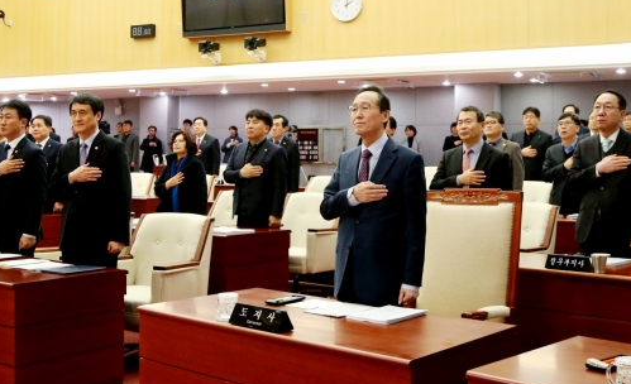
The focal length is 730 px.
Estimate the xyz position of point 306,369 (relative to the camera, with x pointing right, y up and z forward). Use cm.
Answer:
(-3, -55, 226)

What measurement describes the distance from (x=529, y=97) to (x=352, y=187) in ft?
30.8

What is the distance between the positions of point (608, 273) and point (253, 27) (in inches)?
373

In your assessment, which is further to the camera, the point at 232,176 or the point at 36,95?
the point at 36,95

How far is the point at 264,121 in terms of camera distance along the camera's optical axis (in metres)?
5.88

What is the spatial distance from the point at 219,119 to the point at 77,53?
2898 mm

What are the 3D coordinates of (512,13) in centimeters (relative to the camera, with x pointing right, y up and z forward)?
(276, 250, 1006)

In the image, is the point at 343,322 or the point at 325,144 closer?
the point at 343,322

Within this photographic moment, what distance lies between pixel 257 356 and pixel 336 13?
31.4ft

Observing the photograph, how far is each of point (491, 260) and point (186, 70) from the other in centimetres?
1027

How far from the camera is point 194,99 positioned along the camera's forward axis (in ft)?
49.5

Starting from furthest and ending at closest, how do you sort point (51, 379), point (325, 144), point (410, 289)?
point (325, 144), point (51, 379), point (410, 289)

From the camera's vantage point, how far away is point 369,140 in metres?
3.18

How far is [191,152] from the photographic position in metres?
5.77

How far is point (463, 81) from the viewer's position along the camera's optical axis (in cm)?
1157

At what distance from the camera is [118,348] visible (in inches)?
153

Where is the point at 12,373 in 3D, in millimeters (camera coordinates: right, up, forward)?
(-1414, -848, 3489)

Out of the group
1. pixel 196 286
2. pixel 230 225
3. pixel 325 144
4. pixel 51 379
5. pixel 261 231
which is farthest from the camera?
pixel 325 144

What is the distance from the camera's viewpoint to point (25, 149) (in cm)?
471

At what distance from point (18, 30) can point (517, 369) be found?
47.5ft

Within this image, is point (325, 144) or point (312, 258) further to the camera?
point (325, 144)

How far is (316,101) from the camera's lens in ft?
45.3

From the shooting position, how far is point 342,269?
310 centimetres
